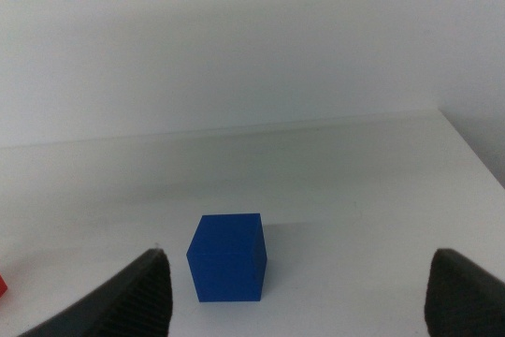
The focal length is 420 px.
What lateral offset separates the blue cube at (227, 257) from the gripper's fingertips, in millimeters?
left 41mm
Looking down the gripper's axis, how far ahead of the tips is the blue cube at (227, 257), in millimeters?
about 166mm
